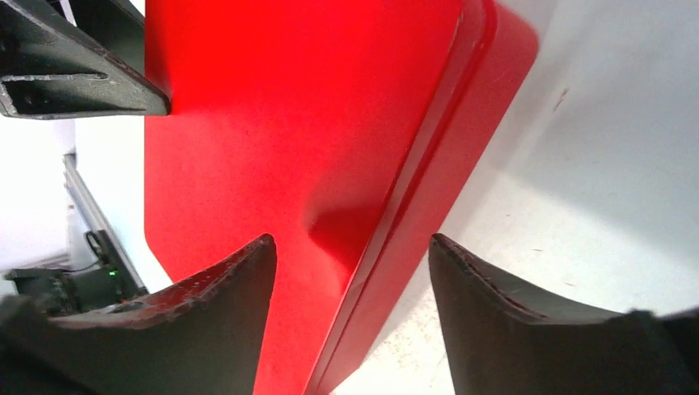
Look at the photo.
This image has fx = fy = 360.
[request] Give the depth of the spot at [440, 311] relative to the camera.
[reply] 4.8in
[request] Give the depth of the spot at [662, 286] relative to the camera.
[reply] 5.3in
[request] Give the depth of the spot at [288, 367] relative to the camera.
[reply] 7.3in
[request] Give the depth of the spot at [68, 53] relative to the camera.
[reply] 7.6in
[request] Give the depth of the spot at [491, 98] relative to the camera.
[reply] 5.4in
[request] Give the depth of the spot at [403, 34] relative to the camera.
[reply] 4.3in
